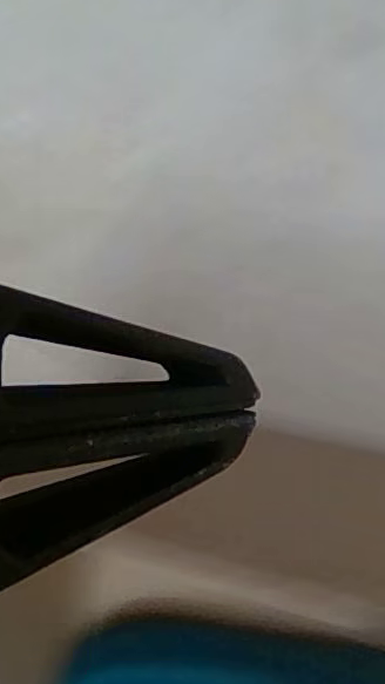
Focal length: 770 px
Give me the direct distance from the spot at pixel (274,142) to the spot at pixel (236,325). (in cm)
approx. 6.0 centimeters
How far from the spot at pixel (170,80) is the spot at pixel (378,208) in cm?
approx. 8.4 centimeters
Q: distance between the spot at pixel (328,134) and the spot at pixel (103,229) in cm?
approx. 8.6 centimeters
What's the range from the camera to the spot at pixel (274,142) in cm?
approx. 24.5 centimeters
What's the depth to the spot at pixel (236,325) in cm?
approx. 25.4 centimeters
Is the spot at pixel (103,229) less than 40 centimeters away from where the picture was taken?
yes
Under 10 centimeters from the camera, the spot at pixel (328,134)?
no
